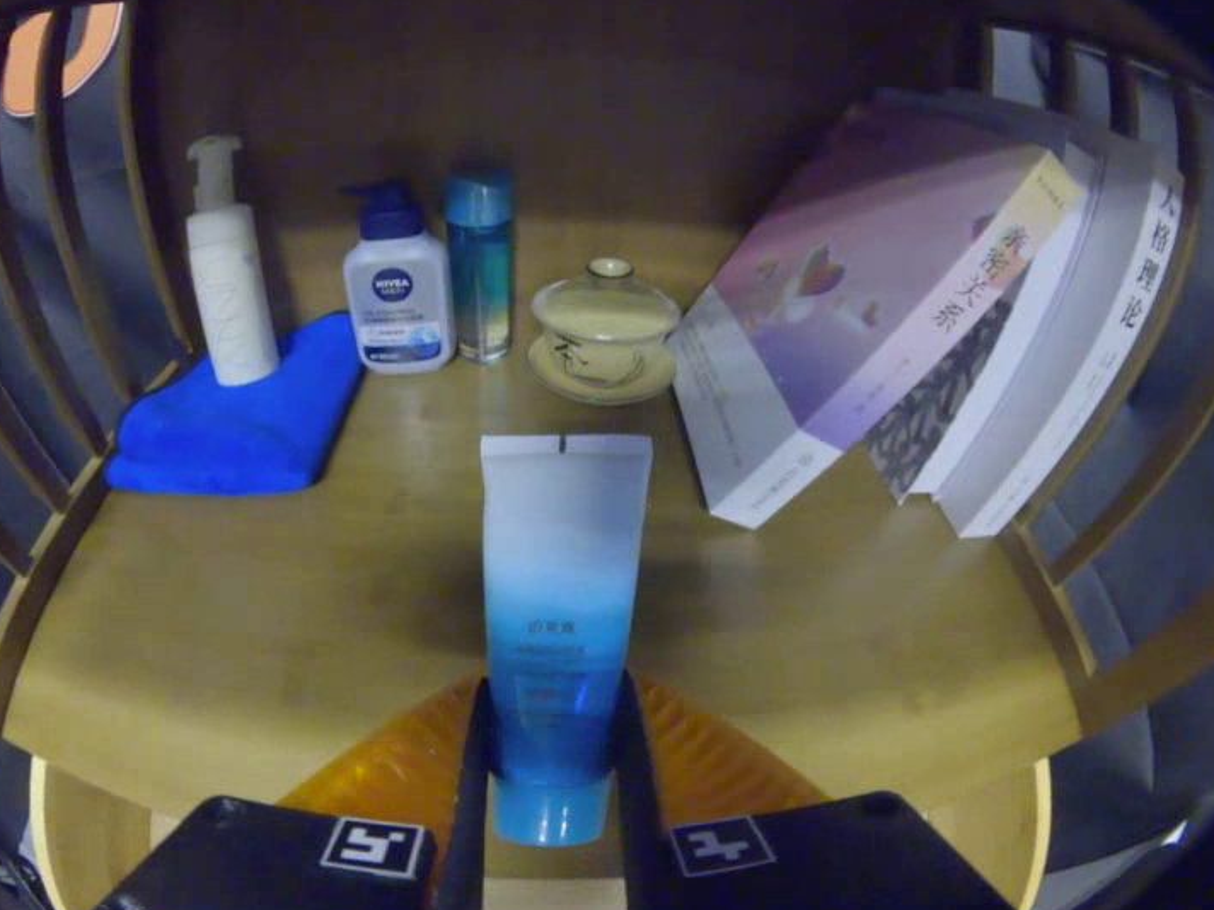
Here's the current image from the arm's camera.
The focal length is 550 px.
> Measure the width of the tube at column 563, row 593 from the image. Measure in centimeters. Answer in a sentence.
The width across the tube at column 563, row 593 works out to 3.1cm.
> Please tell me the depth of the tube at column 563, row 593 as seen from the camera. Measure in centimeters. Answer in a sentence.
The tube at column 563, row 593 sits 11.2cm from the camera.
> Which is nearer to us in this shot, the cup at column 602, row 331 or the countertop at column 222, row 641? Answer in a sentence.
Of the countertop at column 222, row 641 and the cup at column 602, row 331, the one nearer the lens is the countertop.
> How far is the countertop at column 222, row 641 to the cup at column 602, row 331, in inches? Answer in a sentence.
Measured in 3D, the distance from the countertop at column 222, row 641 to the cup at column 602, row 331 is 9.6in.
